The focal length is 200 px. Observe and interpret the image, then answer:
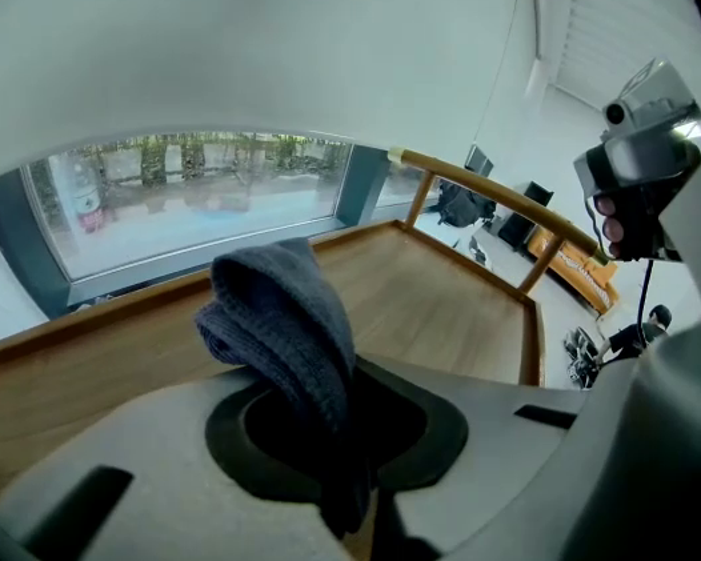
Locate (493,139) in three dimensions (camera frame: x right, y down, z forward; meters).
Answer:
(1.249, -1.132, 1.273)

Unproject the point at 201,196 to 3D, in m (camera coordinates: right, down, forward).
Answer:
(-0.414, -0.227, 0.441)

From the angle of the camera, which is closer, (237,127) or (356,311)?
(356,311)

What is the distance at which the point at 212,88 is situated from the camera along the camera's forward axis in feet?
0.51

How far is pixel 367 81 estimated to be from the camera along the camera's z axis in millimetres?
301

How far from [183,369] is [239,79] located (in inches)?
13.59

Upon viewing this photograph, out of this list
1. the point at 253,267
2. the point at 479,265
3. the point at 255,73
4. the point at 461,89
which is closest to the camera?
the point at 253,267

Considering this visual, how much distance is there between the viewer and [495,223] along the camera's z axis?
2974 mm

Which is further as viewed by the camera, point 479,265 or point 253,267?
point 479,265

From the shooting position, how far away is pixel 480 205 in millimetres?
1649

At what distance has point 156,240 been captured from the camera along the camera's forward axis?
39.9cm

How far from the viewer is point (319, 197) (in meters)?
0.72

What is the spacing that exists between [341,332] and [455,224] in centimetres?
147.9

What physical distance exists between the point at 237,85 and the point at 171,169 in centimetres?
34.0

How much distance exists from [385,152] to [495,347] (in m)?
0.61

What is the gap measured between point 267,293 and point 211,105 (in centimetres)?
29.5

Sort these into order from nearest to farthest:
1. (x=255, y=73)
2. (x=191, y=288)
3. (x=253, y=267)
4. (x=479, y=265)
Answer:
(x=253, y=267), (x=191, y=288), (x=255, y=73), (x=479, y=265)

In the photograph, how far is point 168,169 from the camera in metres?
0.34

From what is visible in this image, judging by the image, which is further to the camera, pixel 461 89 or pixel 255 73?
pixel 461 89

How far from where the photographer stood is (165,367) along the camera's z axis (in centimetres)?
10.0

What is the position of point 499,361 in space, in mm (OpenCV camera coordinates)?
(154, 87, 184)

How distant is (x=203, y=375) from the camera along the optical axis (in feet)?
0.36

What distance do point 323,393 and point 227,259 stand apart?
70 millimetres
